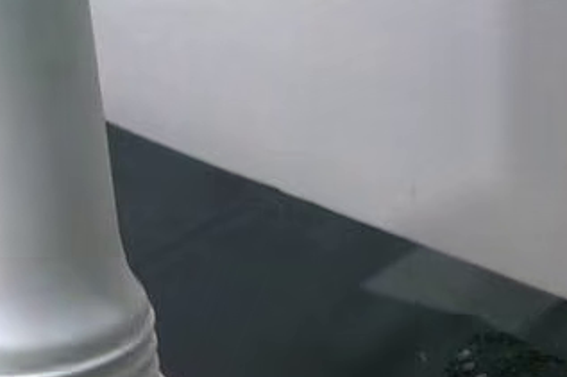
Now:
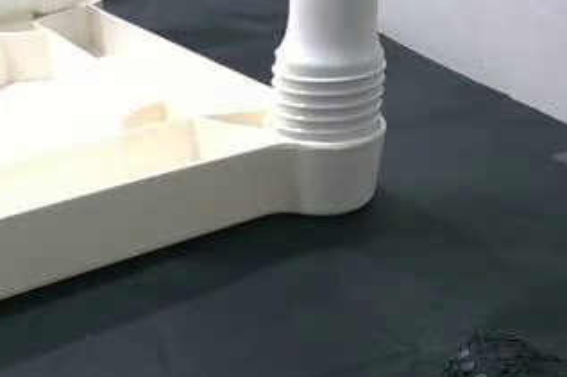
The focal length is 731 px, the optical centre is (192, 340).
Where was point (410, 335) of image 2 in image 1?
out of view
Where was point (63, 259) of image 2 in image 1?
out of view
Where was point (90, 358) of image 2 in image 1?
out of view
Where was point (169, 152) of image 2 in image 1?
out of view
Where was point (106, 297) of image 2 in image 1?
out of view
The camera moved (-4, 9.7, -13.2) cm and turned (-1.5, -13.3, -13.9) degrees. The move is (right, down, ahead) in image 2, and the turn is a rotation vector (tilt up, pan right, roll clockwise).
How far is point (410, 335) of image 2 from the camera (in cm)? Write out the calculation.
In image 1: out of view, so can't triangulate
Depth ≈ 25.1 cm
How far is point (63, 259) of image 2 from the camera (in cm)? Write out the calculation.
In image 1: out of view, so can't triangulate
Depth ≈ 28.0 cm
